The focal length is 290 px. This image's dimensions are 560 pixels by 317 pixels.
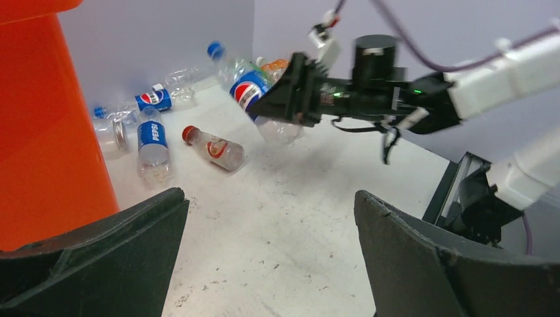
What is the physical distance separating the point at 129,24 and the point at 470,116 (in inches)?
26.95

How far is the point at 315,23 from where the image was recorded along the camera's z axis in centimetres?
81.8

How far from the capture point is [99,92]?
0.651 m

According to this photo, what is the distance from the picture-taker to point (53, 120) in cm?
23.7

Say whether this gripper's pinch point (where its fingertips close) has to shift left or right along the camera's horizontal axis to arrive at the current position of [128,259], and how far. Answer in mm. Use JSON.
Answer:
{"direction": "left", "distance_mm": 44}

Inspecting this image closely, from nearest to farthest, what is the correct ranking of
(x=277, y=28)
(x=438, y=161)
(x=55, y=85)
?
1. (x=55, y=85)
2. (x=438, y=161)
3. (x=277, y=28)

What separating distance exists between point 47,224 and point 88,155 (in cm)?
7.7

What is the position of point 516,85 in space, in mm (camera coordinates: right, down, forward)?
(272, -88, 323)

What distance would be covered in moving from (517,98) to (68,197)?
0.507 metres

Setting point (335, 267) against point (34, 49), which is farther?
point (335, 267)

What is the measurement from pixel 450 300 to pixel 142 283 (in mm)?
97

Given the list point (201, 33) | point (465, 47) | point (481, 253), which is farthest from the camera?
point (201, 33)

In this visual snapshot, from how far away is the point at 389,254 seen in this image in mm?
99

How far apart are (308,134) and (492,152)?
45.6 centimetres

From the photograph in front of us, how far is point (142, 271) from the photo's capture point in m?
0.102

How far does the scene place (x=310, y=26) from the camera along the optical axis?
83.4 cm

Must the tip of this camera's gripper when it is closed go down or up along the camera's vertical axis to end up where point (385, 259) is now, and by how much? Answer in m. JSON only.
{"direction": "down", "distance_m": 0.019}

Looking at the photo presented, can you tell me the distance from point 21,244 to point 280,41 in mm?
842

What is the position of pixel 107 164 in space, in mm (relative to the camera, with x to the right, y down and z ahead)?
(-346, 6, 576)

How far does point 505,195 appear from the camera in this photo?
405 millimetres

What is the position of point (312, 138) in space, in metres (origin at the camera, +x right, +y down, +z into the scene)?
(0.086, -0.059, 0.717)

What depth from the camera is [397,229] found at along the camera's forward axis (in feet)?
0.305

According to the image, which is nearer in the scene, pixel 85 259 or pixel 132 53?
pixel 85 259

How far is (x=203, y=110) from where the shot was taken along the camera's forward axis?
750 millimetres

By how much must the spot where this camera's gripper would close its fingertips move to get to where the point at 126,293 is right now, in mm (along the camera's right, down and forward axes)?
(-44, 26, -58)

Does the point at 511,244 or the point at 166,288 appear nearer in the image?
the point at 166,288

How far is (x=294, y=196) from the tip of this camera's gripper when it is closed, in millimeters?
426
